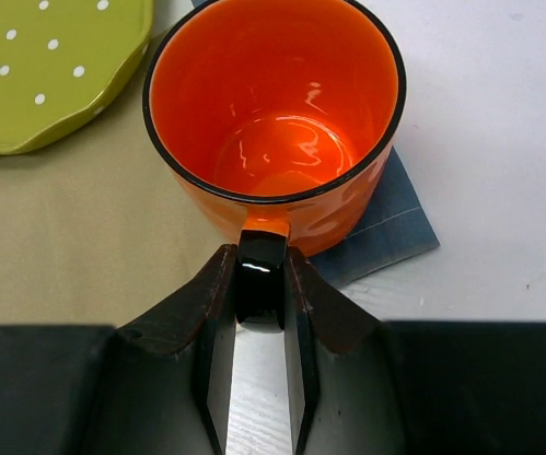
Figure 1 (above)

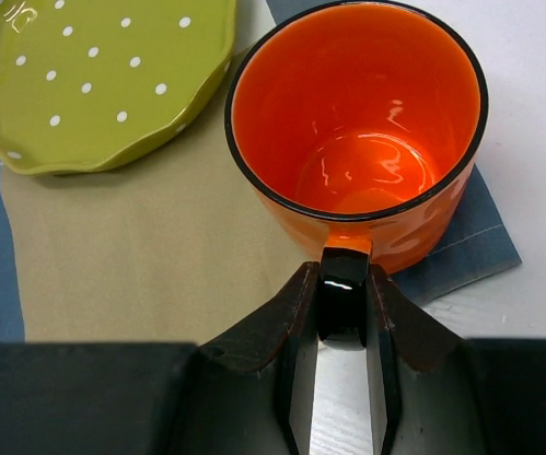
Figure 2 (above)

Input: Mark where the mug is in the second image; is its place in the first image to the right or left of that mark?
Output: Left.
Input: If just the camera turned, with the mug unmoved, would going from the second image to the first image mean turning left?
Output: No.
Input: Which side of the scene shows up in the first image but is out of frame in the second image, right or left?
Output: Right.
